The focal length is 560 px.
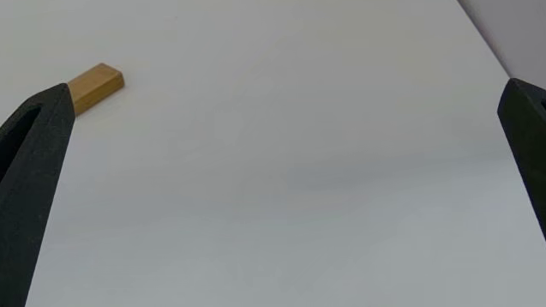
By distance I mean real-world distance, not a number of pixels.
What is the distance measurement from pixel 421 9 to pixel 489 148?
20.6cm

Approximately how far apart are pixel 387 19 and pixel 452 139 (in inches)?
7.07

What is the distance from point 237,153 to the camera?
40.5 cm

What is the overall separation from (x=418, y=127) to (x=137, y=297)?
23.6 centimetres

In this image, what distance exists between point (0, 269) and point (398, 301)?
26.4cm

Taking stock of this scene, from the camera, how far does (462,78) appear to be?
466 mm

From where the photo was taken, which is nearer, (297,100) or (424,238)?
(424,238)

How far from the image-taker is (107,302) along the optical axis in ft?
1.03

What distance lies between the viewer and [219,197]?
374 mm

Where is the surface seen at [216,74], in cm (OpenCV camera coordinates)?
(-5.0, -7.0, 48.1)

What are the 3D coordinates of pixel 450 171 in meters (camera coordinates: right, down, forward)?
(0.120, 0.011, 0.387)

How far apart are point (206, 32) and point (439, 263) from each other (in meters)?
0.32

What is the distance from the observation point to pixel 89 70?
1.521 ft

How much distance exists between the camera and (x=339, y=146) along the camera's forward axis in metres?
0.41

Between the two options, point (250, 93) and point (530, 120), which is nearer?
point (530, 120)

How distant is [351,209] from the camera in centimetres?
36.4

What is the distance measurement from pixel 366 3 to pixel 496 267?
0.33 m

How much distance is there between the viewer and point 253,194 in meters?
0.38

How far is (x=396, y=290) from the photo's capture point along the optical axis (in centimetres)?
31.9

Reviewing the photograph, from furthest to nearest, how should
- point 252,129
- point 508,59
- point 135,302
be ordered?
point 508,59 → point 252,129 → point 135,302

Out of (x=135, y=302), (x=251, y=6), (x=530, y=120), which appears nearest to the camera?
(x=530, y=120)

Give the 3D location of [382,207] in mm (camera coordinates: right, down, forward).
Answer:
(70, 34, 365)

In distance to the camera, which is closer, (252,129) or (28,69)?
(252,129)
